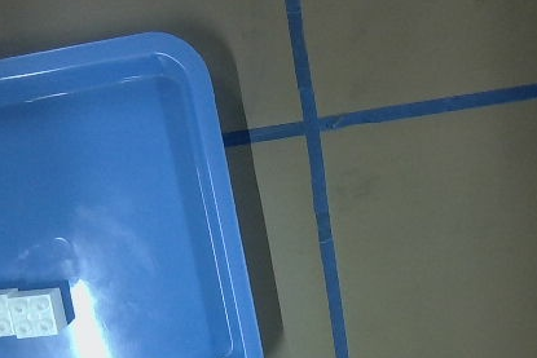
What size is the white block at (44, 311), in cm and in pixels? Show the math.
Physical size ≈ 3.7 cm
Edge pixels: (11, 315), (63, 310)
Size in the image = √((63 − 11)² + (315 − 310)²) = 52 px
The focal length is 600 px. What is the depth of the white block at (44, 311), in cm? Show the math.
Depth = focal length × physical size / size in the image = 600 × 3.7 / 52 = 42.7 cm
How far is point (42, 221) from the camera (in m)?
0.445
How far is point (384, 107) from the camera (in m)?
0.425
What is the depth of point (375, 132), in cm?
42.9
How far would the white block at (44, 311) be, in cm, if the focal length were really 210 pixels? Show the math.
Depth = focal length × physical size / size in the image = 210 × 3.7 / 52 = 14.9 cm
